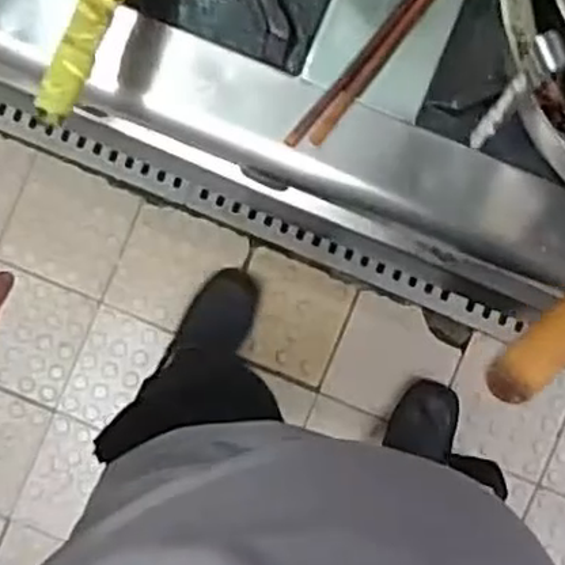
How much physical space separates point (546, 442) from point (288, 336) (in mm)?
489

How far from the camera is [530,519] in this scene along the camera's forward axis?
4.928 ft

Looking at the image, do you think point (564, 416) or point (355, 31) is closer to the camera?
point (355, 31)

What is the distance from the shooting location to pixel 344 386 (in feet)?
4.964

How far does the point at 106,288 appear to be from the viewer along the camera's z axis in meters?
1.575

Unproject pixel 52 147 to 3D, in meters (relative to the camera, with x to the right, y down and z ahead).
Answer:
(-0.406, -0.237, 1.595)

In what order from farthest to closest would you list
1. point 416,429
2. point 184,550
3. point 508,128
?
1. point 416,429
2. point 508,128
3. point 184,550

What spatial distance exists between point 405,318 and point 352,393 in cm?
15.8

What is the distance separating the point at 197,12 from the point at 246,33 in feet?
0.144

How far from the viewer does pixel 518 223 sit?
80.7cm

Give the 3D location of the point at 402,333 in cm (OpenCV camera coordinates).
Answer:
(20.7, 8.8, 150.0)

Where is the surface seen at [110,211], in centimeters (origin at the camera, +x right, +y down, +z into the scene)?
(-30.3, -12.4, 158.0)

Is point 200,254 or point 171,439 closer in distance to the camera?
point 171,439

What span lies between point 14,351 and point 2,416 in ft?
0.379

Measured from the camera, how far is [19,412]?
5.097 feet

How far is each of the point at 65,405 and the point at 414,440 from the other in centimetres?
61.0

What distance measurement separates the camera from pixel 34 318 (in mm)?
1573

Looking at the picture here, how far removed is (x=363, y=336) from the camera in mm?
1514

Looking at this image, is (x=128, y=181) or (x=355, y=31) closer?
(x=355, y=31)

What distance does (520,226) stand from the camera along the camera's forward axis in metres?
0.805

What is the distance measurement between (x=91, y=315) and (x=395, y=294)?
0.538 metres

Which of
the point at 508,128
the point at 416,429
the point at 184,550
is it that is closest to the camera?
the point at 184,550

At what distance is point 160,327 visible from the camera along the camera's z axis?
5.070 feet
